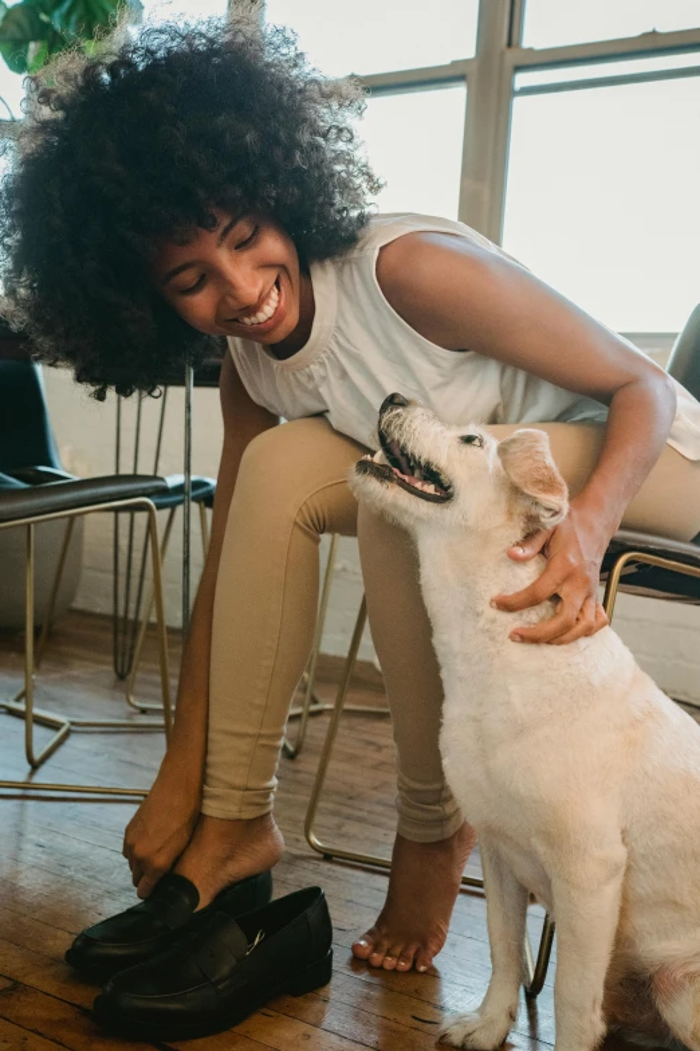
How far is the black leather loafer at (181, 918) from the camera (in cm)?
107.5
